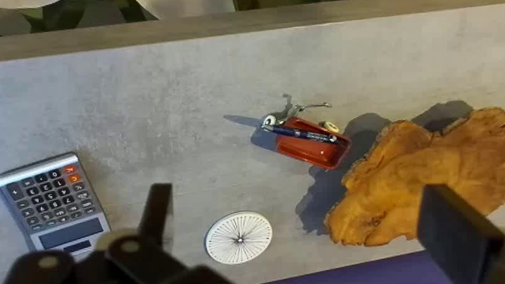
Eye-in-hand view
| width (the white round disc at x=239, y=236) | 104mm |
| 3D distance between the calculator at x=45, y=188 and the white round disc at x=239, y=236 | 292mm |
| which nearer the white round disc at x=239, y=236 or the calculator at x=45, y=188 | the calculator |
